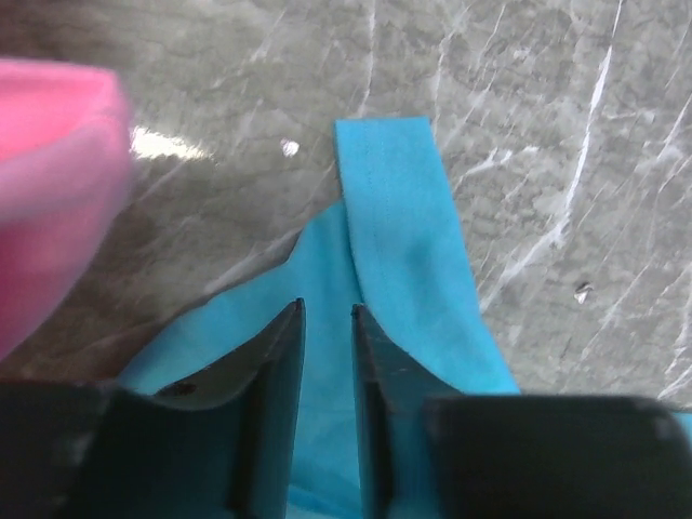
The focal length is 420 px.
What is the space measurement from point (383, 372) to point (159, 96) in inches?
5.13

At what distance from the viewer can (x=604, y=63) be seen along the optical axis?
0.695 ft

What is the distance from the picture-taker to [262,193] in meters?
0.170

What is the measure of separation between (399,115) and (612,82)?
122 mm

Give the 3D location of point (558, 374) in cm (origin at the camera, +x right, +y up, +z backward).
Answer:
(12.1, -6.3, -23.6)

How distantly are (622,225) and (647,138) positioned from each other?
48mm

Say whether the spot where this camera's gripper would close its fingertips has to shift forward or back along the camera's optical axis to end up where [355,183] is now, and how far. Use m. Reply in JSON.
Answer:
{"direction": "forward", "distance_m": 0.028}

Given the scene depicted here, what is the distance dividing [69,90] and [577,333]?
25.2cm

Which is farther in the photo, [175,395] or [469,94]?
[469,94]

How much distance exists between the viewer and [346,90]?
17.4cm

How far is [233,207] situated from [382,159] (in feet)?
0.214

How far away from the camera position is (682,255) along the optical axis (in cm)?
25.2

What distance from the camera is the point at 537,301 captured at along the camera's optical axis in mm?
223

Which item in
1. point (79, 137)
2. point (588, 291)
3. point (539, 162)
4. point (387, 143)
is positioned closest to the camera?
point (79, 137)

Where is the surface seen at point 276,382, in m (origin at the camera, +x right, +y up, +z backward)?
(-0.016, -0.028, -0.099)

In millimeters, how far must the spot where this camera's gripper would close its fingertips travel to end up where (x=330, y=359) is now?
45

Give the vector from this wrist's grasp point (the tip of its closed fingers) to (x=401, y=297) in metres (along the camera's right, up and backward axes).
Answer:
(0.031, 0.002, -0.039)

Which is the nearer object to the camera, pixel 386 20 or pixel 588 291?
pixel 386 20

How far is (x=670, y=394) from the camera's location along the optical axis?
270 millimetres

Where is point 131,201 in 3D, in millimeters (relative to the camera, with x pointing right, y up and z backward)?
(-79, 22, -156)

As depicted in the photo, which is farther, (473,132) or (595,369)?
(595,369)

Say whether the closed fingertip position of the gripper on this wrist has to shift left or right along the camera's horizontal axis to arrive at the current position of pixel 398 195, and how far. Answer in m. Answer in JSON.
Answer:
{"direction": "right", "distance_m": 0.029}

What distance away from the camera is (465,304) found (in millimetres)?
195

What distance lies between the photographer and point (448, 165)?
0.635 feet

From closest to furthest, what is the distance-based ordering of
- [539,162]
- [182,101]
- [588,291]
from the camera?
[182,101] < [539,162] < [588,291]

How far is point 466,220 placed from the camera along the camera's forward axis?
201mm

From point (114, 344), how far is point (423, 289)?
0.423ft
